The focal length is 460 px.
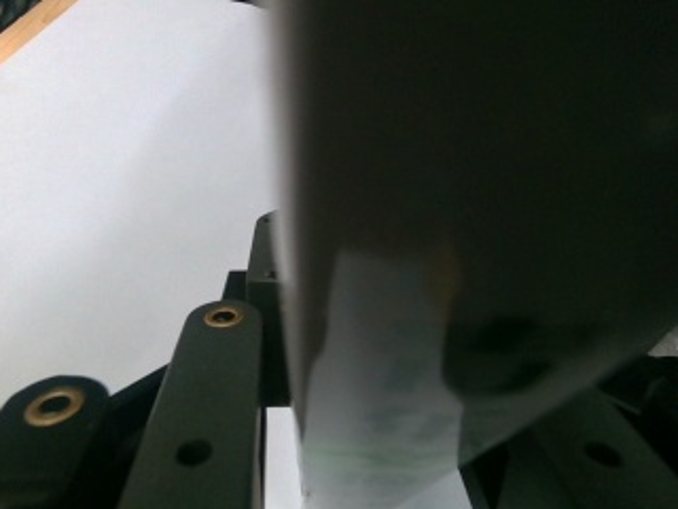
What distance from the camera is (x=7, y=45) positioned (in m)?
0.45

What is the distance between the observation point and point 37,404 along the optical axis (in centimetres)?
5.8

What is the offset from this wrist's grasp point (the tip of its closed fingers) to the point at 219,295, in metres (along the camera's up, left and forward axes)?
(-0.025, 0.079, 0.179)

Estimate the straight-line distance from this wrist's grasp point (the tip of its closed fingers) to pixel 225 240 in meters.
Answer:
0.22

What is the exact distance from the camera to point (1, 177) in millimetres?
331

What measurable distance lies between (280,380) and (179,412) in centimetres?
3.3

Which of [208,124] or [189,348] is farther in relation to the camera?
[208,124]

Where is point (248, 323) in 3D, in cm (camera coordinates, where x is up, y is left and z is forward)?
(-1.2, 1.5, 7.7)

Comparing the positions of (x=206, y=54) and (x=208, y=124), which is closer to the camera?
(x=208, y=124)

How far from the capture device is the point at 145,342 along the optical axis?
27.0cm

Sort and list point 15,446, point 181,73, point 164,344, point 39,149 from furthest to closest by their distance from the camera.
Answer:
point 181,73
point 39,149
point 164,344
point 15,446

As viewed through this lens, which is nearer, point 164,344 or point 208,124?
point 164,344

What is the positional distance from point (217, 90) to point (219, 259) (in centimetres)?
18.1

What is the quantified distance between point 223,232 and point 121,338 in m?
0.10

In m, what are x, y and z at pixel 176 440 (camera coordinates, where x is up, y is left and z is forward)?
(-0.022, 0.019, 0.053)

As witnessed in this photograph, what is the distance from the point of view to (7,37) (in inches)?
17.95

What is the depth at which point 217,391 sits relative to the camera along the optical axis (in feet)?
0.20

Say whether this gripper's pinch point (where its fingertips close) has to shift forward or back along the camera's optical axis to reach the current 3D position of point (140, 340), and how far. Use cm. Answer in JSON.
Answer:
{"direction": "forward", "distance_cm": 15.8}

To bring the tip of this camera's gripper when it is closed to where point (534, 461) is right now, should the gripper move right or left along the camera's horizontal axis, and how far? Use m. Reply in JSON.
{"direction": "right", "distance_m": 0.021}

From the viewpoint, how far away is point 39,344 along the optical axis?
263 millimetres

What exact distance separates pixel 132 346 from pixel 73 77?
0.28 metres

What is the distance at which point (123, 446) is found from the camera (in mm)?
63

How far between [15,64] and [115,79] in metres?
0.10

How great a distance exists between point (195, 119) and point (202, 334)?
346 mm

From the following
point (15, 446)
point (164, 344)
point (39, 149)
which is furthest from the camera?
point (39, 149)

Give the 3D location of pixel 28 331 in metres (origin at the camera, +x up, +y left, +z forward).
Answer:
(-0.047, 0.190, 0.267)

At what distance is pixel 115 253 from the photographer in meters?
0.30
